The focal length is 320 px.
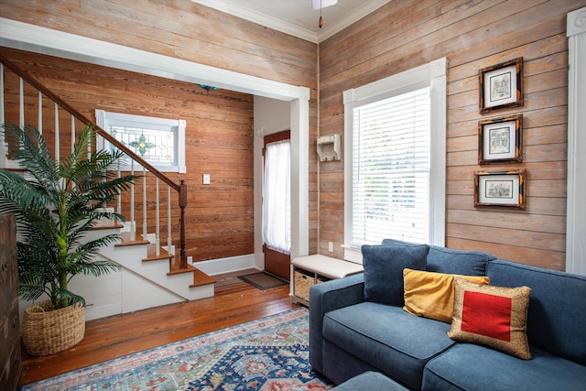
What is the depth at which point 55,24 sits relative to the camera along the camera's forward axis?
7.93 ft

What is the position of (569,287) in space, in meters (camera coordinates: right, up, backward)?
(1.43, -0.48, -1.65)

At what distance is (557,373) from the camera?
1.44 meters

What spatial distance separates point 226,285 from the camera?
4328 millimetres

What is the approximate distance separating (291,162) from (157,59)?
1726mm

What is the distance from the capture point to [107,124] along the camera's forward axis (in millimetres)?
4043

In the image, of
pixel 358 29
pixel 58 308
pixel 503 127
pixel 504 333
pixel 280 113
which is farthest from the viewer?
pixel 280 113

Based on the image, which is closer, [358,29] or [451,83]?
[451,83]

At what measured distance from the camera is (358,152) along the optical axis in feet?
10.9

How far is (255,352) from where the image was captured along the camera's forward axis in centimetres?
251

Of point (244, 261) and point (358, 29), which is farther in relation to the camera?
point (244, 261)

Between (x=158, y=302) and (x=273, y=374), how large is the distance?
1.86 metres

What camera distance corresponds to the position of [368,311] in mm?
2115

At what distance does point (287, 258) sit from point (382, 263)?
2.34 m

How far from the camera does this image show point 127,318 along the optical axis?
321cm

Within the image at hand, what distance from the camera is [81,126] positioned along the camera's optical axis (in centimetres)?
385

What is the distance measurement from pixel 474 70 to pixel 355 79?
124 centimetres

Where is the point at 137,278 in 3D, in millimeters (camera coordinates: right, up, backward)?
(-1654, -888, -3410)

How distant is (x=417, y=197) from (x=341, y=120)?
4.10 feet

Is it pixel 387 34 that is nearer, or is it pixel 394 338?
pixel 394 338

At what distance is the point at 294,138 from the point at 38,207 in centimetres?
248

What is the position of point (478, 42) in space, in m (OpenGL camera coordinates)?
(1.36, 1.12, -2.35)

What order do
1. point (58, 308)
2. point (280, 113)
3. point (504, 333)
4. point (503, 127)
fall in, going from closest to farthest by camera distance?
point (504, 333) → point (503, 127) → point (58, 308) → point (280, 113)
